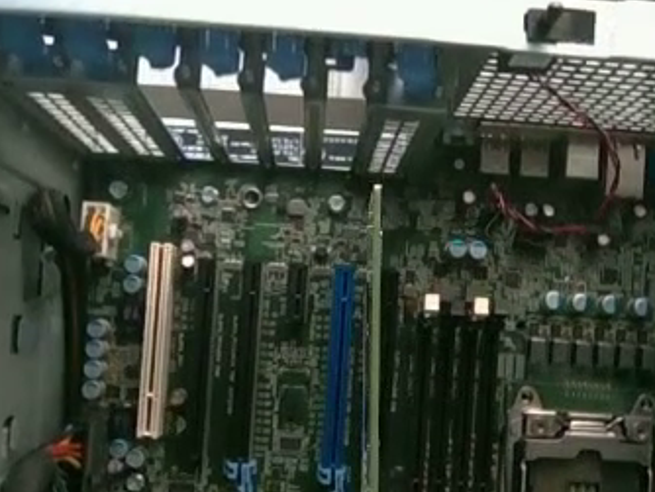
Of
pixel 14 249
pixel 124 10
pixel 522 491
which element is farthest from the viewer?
pixel 522 491

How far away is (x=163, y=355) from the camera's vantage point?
338mm

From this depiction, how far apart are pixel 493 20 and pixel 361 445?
0.655 ft

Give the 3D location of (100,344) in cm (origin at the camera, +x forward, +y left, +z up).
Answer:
(34.1, 10.1, -4.4)

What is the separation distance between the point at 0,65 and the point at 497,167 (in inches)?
8.03

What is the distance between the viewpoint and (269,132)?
29.9 centimetres

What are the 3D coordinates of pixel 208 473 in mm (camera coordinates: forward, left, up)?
(342, 54, -103)

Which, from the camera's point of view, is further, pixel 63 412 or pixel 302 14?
pixel 63 412

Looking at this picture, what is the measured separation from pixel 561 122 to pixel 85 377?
0.234 metres

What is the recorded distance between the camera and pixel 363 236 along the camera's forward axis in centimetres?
35.8

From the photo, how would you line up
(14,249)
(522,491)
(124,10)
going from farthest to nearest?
(522,491), (14,249), (124,10)

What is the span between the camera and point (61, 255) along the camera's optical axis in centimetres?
33.1

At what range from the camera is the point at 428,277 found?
35.6cm

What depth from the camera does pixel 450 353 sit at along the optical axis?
0.347 metres

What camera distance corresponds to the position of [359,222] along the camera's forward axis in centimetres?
35.8

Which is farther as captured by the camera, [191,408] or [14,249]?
[191,408]

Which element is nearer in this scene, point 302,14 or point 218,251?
point 302,14

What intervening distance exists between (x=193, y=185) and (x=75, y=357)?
0.094m

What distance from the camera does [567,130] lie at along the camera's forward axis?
330 millimetres

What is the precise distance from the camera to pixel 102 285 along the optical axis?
352 millimetres

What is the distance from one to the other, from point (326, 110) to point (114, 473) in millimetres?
188

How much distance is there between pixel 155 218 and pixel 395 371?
0.130m

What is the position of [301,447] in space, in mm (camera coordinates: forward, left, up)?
(344, 12, -92)
